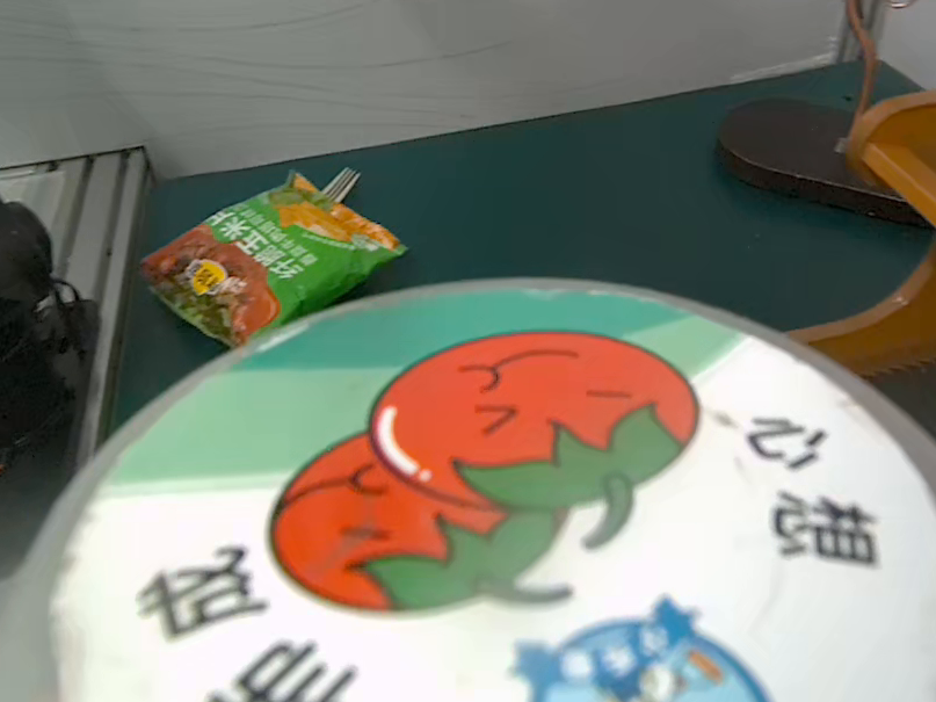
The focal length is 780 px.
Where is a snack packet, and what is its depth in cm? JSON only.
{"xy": [284, 252], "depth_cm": 54.7}
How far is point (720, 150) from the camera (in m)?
0.701
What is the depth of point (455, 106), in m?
0.736
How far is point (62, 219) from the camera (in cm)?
62.3
